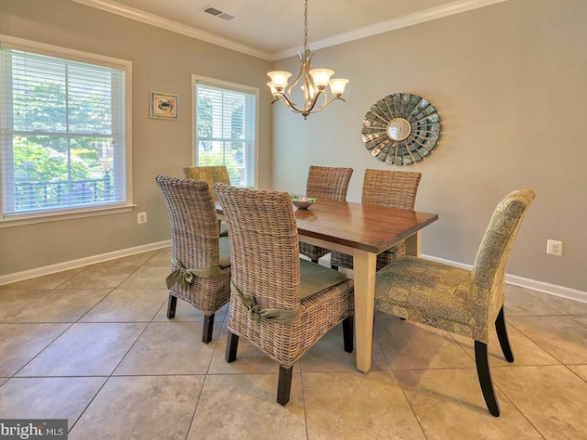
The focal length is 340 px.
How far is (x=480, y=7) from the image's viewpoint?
2.98 metres

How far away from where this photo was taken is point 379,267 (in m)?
2.55

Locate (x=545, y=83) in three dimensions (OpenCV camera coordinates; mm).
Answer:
(2020, -1097, 2730)

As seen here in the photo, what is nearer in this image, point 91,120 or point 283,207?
point 283,207

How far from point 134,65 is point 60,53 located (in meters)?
0.65

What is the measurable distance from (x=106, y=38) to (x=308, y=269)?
3002mm

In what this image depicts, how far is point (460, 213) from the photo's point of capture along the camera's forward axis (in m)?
3.31

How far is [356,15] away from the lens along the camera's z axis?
3.37 metres

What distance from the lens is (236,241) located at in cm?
165

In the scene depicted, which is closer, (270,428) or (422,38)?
(270,428)

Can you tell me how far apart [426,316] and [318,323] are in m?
0.52

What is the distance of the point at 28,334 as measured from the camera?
6.86 feet

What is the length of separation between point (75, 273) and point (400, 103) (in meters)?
3.57

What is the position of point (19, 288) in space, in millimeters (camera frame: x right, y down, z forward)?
(-2245, 559, 2777)

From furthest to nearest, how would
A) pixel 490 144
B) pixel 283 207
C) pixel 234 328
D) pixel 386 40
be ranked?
pixel 386 40, pixel 490 144, pixel 234 328, pixel 283 207

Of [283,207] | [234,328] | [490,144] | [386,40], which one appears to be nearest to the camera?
[283,207]

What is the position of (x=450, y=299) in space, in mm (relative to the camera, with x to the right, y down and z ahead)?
(739, 373, 1599)

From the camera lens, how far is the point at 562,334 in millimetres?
2221

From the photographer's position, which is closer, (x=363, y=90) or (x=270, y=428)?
(x=270, y=428)

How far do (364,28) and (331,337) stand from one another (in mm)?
3257

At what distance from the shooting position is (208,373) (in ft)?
5.84

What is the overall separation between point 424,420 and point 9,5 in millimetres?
3990

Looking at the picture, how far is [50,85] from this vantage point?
2926 mm
